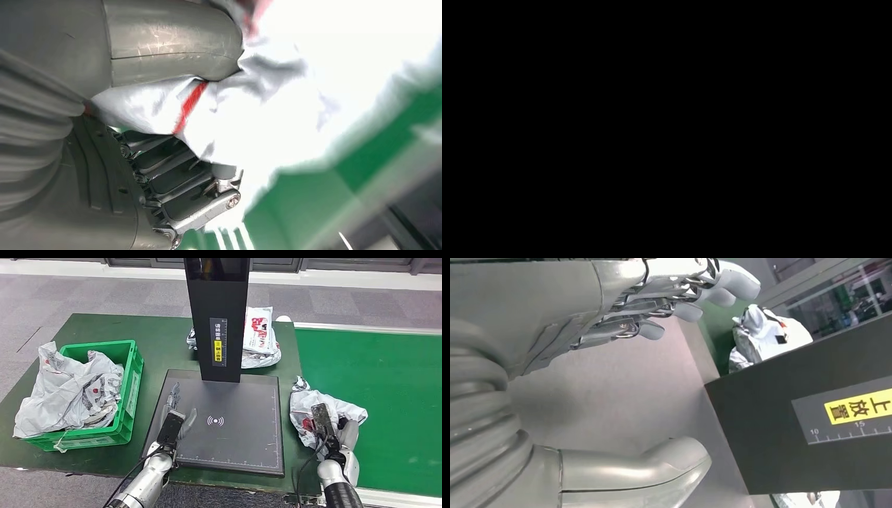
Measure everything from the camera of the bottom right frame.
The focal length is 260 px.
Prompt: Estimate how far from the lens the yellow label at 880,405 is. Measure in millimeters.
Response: 217 millimeters

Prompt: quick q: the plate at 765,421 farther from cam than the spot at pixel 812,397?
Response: yes

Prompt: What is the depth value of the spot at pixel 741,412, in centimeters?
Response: 30.7 centimeters

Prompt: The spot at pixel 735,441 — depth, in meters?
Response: 0.322 meters

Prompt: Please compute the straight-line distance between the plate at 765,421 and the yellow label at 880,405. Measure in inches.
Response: 4.3 inches

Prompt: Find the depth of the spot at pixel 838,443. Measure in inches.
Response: 9.7 inches

